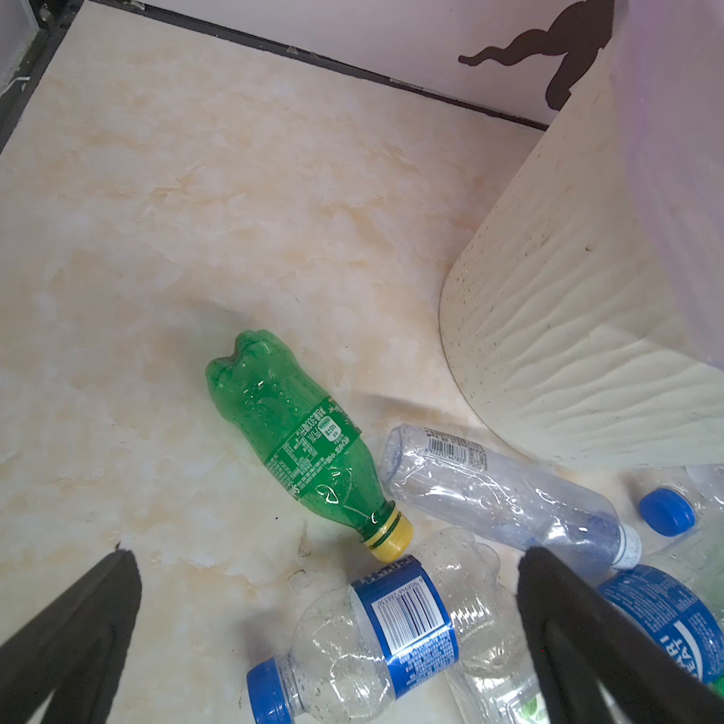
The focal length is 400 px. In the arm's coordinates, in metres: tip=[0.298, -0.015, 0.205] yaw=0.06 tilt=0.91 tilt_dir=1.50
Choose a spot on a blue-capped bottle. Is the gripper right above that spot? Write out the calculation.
Blue-capped bottle: at (428, 614)
Spot straight below the gripper: (269, 559)
Error right in the image ≈ 0.086 m
Error up in the image ≈ -0.025 m
Image right, in the arm's axes = (cos(yaw), sin(yaw)) = (cos(0.06), sin(0.06)) = (0.998, 0.060)
Image up, in the arm's axes = (-sin(yaw), cos(yaw)) = (-0.060, 0.998)
Move = error right × image right + error up × image up = 0.086 × (0.998, 0.060) + (-0.025) × (-0.060, 0.998) = (0.087, -0.020) m
Target = tip + move = (0.298, -0.015) + (0.087, -0.020) = (0.385, -0.035) m
Length of the move = √(0.087² + (-0.020)²) = 0.089 m
Lined up (within 0.02 m)? 0.089 ≥ 0.02, so no
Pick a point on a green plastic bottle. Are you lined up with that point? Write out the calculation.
Green plastic bottle: at (291, 420)
Spot straight below the gripper: (269, 559)
Error right in the image ≈ 0.006 m
Error up in the image ≈ 0.073 m
Image right, in the arm's axes = (cos(yaw), sin(yaw)) = (cos(0.06), sin(0.06)) = (0.998, 0.060)
Image up, in the arm's axes = (-sin(yaw), cos(yaw)) = (-0.060, 0.998)
Move = error right × image right + error up × image up = 0.006 × (0.998, 0.060) + 0.073 × (-0.060, 0.998) = (0.002, 0.073) m
Target = tip + move = (0.298, -0.015) + (0.002, 0.073) = (0.300, 0.058) m
Length of the move = √(0.002² + 0.073²) = 0.073 m
Lined up (within 0.02 m)? 0.073 ≥ 0.02, so no
